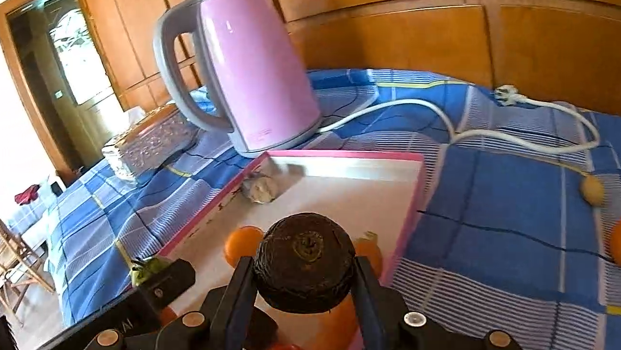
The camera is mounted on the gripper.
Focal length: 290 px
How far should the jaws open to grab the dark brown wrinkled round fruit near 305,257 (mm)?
38 mm.
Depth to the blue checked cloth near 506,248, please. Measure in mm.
178 mm.
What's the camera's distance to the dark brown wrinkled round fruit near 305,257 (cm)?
10.7 cm.
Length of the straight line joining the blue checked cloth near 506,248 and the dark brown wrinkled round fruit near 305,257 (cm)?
16.9 cm.
